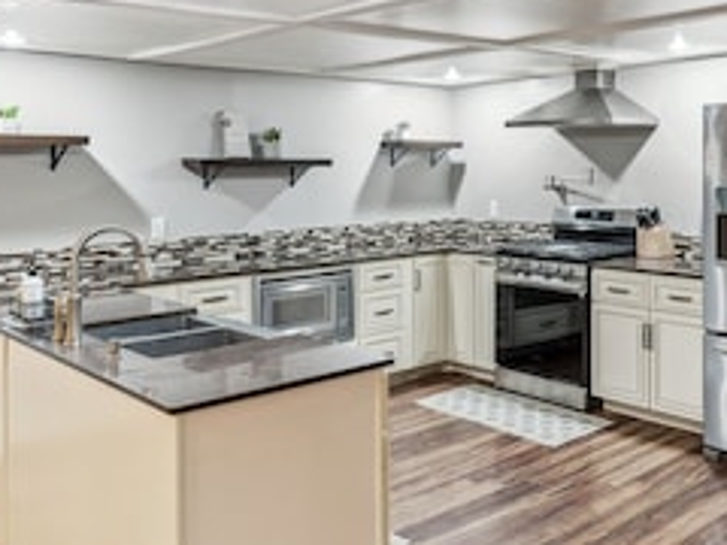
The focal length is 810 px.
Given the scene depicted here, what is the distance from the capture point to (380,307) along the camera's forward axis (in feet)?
19.0

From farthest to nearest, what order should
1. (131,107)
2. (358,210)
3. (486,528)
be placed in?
1. (358,210)
2. (131,107)
3. (486,528)

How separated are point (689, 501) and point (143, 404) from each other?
2496 mm

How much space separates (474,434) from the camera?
475cm

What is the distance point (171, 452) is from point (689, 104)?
4057 mm

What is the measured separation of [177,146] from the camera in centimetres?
564

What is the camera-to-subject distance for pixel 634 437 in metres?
4.49

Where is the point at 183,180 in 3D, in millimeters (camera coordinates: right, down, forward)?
(-1120, -643, 5701)

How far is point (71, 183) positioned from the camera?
17.4 feet

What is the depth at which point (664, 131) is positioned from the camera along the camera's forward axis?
5171 millimetres

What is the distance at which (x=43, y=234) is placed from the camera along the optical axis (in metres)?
5.22

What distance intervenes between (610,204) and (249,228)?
255cm

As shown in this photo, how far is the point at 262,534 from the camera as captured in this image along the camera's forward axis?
246 cm

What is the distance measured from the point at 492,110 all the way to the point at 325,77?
4.49ft

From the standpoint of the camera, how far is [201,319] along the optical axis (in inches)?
139

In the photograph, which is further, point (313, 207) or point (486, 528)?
point (313, 207)

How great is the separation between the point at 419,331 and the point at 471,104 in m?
2.03

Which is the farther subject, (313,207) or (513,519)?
(313,207)

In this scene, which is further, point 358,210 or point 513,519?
point 358,210

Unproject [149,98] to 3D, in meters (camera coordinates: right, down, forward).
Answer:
(-1.30, -1.14, 5.48)

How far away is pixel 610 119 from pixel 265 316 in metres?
2.52

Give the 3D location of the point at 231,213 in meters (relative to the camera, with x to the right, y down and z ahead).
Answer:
(-0.85, -0.44, 5.94)

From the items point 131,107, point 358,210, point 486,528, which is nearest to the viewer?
point 486,528
